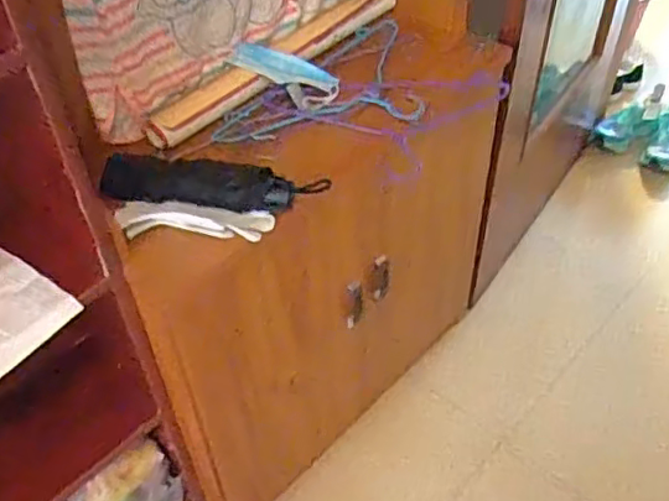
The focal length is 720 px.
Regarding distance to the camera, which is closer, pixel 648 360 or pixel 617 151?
pixel 648 360

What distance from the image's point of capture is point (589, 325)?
1.945 meters

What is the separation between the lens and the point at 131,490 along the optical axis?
50.74 inches

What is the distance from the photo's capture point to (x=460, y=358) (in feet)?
6.190

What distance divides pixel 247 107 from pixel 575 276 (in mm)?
1348

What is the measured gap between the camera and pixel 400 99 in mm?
1136

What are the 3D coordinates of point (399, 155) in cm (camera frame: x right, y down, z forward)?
(9.9, -14.5, 110.3)

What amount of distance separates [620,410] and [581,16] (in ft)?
3.039

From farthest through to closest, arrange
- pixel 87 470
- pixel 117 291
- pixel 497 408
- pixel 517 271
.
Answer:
pixel 517 271 > pixel 497 408 > pixel 87 470 > pixel 117 291

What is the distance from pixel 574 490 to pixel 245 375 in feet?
2.854

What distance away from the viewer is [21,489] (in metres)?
1.100

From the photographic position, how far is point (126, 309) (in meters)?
0.996

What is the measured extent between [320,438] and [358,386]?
138 millimetres

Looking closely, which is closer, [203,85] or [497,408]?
[203,85]

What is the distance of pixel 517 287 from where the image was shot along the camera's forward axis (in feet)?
7.044

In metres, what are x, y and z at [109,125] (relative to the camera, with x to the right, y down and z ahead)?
(-0.330, -0.184, 1.043)

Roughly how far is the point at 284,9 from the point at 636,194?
148.5cm

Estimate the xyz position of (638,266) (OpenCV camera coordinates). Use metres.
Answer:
(0.866, 0.046, 2.102)

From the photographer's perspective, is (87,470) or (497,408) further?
(497,408)

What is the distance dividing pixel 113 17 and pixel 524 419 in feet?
4.167

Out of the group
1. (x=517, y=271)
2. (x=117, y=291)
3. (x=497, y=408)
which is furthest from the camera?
(x=517, y=271)

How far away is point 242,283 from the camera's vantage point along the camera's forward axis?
1031 millimetres

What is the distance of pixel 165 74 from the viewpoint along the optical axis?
42.59 inches
